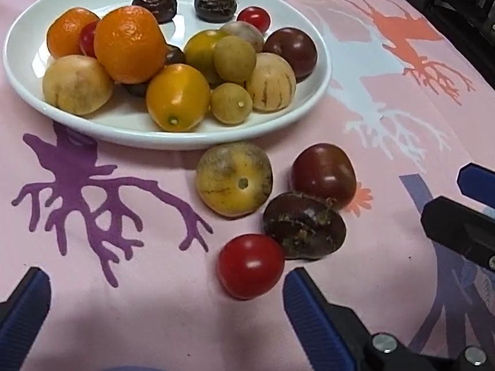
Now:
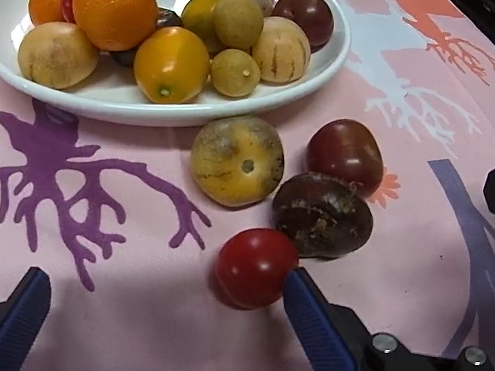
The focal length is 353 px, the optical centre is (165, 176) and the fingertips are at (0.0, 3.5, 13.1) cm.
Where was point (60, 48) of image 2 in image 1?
[82, 81]
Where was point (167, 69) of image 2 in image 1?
[176, 102]
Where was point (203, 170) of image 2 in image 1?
[207, 187]
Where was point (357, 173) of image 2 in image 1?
[333, 189]
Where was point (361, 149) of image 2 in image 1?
[337, 168]
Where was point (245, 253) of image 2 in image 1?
[241, 254]
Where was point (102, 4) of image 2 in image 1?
[122, 45]
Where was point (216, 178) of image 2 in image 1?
[217, 193]
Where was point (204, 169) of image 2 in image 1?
[207, 186]
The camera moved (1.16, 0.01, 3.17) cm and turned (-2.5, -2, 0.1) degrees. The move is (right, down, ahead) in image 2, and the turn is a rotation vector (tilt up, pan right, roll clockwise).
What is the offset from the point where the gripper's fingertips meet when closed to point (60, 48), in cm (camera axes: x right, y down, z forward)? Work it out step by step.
Same point in image 1: (82, 81)
Lens distortion: too large to triangulate
Depth ≈ 16.4 cm
Right of the camera ≈ -5.3 cm
Down from the camera ≈ -6.4 cm
Offset = (right, down, depth) - fingertips = (-5.3, -6.4, 16.4) - (0.0, 3.5, 13.1) = (-5.3, -9.9, 3.3) cm
Is that point where the fingertips would close? no
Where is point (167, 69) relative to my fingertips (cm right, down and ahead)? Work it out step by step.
Same point in image 1: (176, 102)
Lens distortion: small
Without the rotation = (176, 102) rotated by (2.5, 2, -0.1) degrees = (188, 86)
Shift in x = 188 - 167 = 21 px
Pixels from centre = 188 - 165 = 23 px
Depth = (focal length · move right - pixels from centre · move ahead) / shift = (353 · 1.16 - 23 · 3.17) / 21 = (409.48 - 72.91) / 21 = 336.57 / 21 = 16.0 cm
Right of the camera ≈ 0.1 cm
Down from the camera ≈ -5.0 cm
Offset = (right, down, depth) - fingertips = (0.1, -5.0, 16.0) - (0.0, 3.5, 13.1) = (0.1, -8.5, 2.9) cm
Is that point where the fingertips would close? no
